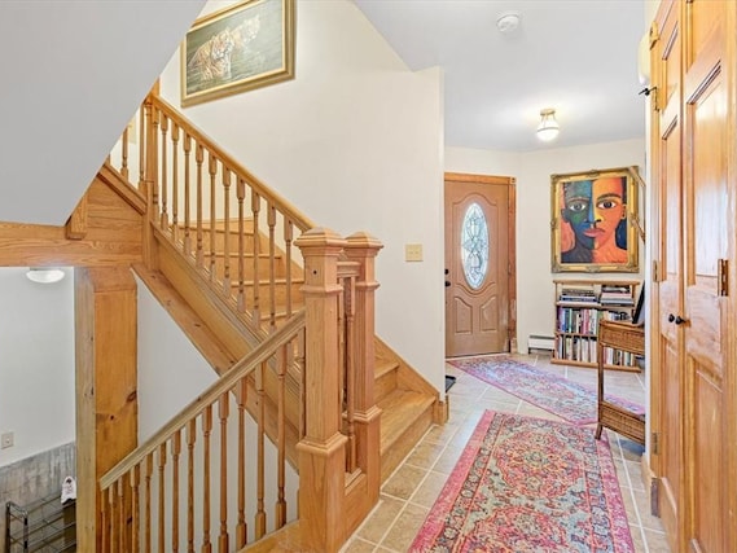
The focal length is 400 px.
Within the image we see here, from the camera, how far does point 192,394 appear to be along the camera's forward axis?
7.45 ft

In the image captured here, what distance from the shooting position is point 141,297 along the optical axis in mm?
2411

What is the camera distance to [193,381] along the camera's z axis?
2.26 m

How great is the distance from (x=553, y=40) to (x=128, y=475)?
3.66 m

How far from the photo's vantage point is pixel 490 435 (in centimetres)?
251

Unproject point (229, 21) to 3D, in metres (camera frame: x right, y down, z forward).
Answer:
(-1.18, -2.17, 3.36)

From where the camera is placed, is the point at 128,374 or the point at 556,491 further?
the point at 128,374

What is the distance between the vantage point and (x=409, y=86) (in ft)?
9.14

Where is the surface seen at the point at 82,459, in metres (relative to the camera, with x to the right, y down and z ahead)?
(-1.63, 1.04, 2.24)

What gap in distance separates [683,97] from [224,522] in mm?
2401

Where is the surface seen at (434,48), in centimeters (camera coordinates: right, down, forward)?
(43, -148, 259)

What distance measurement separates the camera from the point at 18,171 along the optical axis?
1.66 meters

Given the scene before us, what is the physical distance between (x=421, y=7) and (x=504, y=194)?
2893 millimetres

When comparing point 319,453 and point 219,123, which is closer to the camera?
point 319,453

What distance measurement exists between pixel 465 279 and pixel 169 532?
3.55m

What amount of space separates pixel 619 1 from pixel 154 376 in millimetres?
3414

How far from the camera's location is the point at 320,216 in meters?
3.04

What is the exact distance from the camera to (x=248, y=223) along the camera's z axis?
3381mm

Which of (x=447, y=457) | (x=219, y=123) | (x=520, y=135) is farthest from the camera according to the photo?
(x=520, y=135)

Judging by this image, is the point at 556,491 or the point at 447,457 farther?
the point at 447,457

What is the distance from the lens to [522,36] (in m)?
2.55

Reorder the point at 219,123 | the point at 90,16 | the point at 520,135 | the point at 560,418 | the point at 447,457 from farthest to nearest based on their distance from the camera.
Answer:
the point at 520,135, the point at 219,123, the point at 560,418, the point at 447,457, the point at 90,16

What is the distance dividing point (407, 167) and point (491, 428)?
6.05 ft
